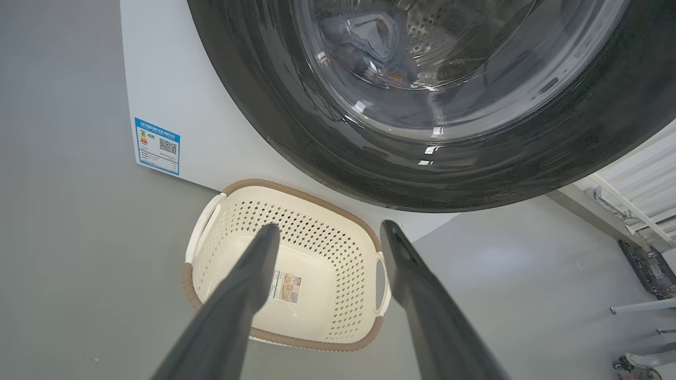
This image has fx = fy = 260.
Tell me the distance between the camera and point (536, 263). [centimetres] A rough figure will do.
around 96 cm
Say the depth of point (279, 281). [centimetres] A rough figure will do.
around 46 cm
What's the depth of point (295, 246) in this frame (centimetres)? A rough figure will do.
around 50 cm
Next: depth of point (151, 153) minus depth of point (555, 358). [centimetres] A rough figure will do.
around -29 cm
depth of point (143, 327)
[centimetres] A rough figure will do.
around 34 cm
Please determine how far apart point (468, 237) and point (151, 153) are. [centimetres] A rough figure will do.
around 87 cm
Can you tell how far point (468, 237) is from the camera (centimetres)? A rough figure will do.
around 83 cm
